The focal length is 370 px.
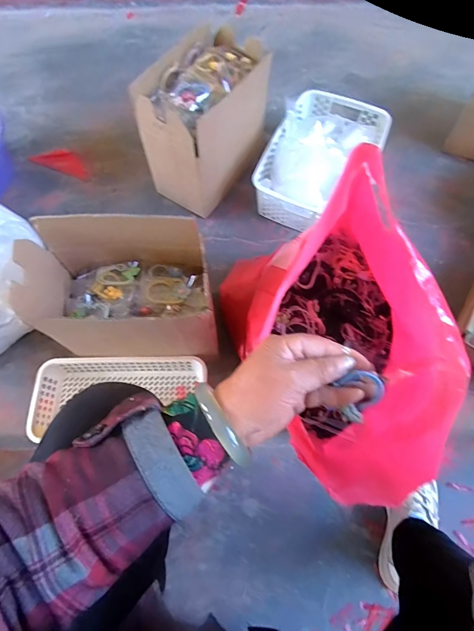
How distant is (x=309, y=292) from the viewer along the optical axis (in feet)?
1.826

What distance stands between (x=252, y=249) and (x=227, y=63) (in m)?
0.329

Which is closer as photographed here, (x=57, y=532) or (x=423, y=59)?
(x=57, y=532)

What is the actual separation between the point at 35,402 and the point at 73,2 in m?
1.157

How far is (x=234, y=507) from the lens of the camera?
0.713 m

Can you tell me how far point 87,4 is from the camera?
1.062 meters

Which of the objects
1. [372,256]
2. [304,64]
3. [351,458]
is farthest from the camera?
[304,64]

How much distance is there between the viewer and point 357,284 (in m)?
0.547

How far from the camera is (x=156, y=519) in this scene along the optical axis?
0.273 meters

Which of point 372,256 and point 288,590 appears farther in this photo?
point 288,590

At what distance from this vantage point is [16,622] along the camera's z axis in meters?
0.239

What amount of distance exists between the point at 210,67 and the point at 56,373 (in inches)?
22.85

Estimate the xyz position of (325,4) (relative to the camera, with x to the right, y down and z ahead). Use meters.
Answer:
(0.255, -0.901, 1.074)

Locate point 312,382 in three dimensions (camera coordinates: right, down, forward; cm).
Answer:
(5.9, 5.2, 28.6)

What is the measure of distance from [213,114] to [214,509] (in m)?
0.698

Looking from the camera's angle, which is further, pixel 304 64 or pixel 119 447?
pixel 304 64

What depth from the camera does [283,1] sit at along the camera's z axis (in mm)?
1070

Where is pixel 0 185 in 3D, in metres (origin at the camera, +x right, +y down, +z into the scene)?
(-0.505, -0.278, 0.793)

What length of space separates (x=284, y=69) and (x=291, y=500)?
1011 mm

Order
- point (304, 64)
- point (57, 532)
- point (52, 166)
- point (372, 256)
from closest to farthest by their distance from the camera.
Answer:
point (57, 532) → point (372, 256) → point (52, 166) → point (304, 64)

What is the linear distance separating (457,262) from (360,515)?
0.518 m

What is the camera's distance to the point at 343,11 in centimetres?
107.8

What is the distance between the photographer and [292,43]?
3.366 feet
